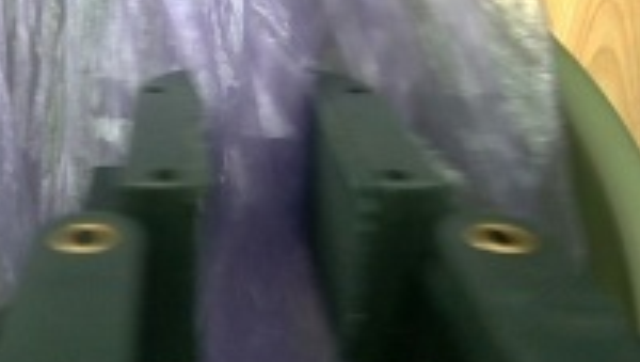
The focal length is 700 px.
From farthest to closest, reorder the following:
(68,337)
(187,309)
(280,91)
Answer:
(280,91) → (187,309) → (68,337)

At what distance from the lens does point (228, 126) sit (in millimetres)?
98

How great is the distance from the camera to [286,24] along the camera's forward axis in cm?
10.2

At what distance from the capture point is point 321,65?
10.3cm

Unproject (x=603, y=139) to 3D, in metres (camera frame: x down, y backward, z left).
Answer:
(-0.007, -0.124, -0.046)

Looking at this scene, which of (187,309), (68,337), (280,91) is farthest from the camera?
(280,91)

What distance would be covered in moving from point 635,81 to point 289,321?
321 mm

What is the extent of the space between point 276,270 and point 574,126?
6.1cm

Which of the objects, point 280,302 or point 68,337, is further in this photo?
point 280,302

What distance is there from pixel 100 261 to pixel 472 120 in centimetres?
6.1

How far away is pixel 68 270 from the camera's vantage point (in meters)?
0.065

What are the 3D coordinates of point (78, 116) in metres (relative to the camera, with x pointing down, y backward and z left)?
(-0.010, -0.104, 0.038)

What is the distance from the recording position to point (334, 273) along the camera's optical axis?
8.8 cm

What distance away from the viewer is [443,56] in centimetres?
10.6

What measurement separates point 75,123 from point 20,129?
0.037ft

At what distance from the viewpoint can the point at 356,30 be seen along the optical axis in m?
0.104

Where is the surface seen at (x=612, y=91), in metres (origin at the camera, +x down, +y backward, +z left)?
(-0.046, -0.373, -0.143)

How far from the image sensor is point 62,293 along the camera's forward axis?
62 millimetres

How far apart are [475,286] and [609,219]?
5.4 centimetres

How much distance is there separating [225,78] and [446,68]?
0.107 feet

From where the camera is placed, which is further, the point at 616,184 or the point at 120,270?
the point at 616,184

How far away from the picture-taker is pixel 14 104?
10.7 centimetres
